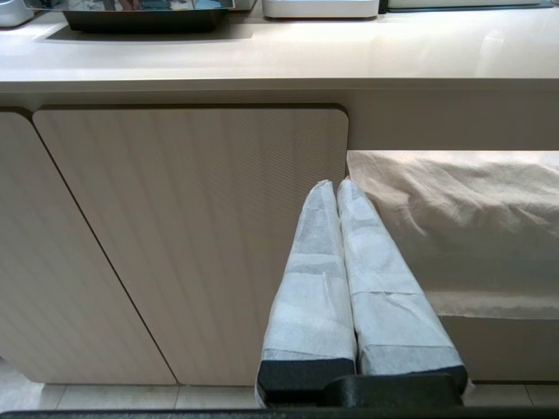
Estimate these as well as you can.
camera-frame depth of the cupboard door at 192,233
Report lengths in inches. about 25.2 inches
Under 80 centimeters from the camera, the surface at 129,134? yes
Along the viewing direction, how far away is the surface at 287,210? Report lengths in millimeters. about 590 millimeters
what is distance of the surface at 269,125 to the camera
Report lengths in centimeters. about 49.1 centimeters
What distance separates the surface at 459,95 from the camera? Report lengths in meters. about 0.454 meters
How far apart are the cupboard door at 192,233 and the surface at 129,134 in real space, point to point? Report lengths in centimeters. about 19.5 centimeters
